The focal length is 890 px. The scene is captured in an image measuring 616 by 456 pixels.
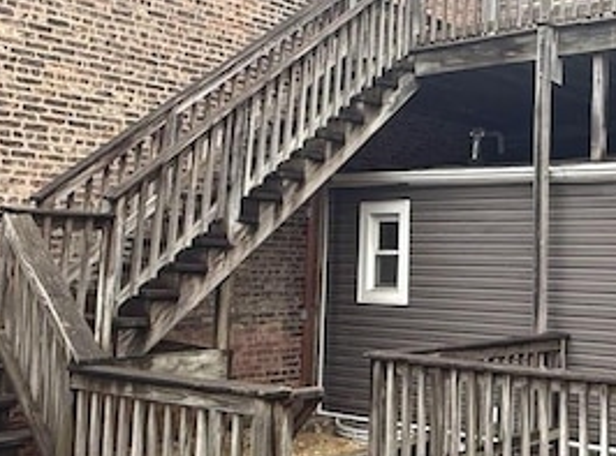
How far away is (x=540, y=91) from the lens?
316 inches

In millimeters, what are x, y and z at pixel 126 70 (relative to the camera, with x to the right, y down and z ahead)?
(-1637, -1448, 8299)

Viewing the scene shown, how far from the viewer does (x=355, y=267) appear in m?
9.68

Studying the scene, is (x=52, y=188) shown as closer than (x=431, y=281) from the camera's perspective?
Yes

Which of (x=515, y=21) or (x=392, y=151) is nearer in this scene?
(x=515, y=21)

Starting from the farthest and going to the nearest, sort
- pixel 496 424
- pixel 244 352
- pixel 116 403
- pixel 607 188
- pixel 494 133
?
pixel 494 133
pixel 244 352
pixel 607 188
pixel 496 424
pixel 116 403

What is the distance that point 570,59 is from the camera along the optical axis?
29.3 feet

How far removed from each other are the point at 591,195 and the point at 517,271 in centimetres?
103

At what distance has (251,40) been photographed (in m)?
9.40

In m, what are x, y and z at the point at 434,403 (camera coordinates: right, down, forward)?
(0.82, 1.13, 5.75)

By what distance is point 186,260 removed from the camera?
720 cm

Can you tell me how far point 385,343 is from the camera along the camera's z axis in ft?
30.8

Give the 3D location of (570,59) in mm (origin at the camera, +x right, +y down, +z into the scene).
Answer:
(2731, -1756, 8922)

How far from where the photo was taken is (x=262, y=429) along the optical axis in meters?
4.38

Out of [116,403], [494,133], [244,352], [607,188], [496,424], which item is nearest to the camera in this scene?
[116,403]

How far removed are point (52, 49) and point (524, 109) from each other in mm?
5868

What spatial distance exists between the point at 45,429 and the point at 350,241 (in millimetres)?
4780

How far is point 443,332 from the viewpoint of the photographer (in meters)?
8.88

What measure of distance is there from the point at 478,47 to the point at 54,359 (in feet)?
17.0

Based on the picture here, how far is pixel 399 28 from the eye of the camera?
29.4ft

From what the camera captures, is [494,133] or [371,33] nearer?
[371,33]

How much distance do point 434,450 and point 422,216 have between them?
3.73m

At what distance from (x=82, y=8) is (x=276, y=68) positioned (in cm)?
192
